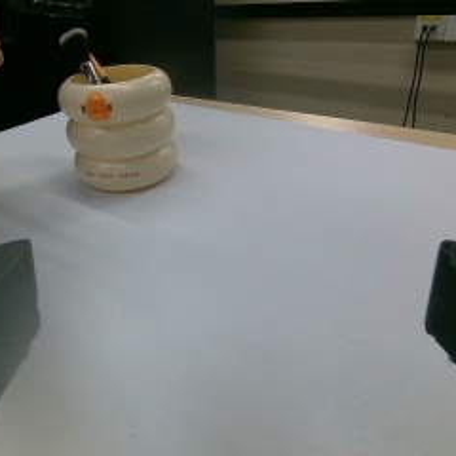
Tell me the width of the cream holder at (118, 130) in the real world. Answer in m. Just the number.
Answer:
0.10
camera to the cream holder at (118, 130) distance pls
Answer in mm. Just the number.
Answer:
352
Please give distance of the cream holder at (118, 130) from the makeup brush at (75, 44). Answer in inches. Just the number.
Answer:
4
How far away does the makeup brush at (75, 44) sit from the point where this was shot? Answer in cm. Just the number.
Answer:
37
